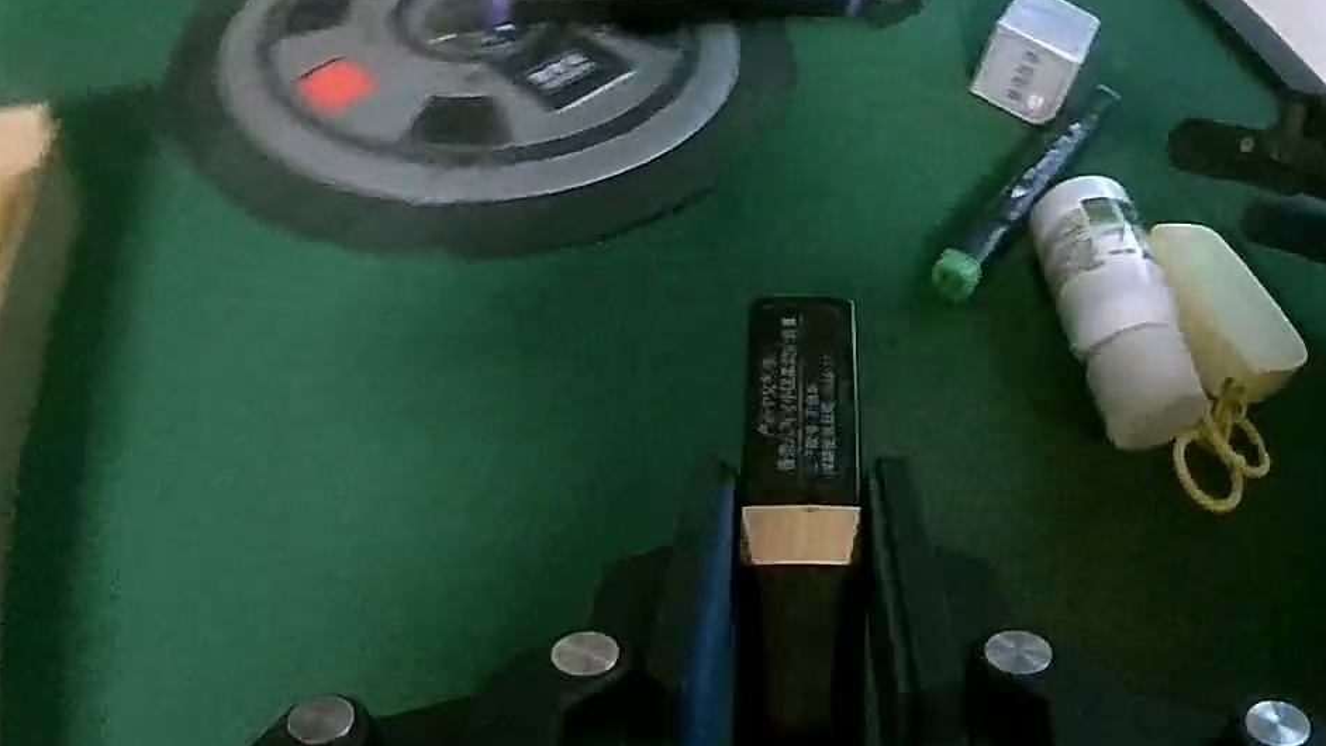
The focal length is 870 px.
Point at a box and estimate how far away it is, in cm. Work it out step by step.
Location: (1039, 45)
Edges: (991, 33), (1076, 76)
Size in pixels = √((1076 − 991)² + (76 − 33)²) = 95 px
Physical size ≈ 3.6 cm
Depth = focal length × physical size / size in pixels = 870 × 3.6 / 95 = 33.0 cm
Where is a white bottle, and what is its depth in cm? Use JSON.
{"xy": [1118, 313], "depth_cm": 22.1}
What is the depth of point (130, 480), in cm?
15.1
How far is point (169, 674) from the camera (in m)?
0.128
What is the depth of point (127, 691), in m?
0.122
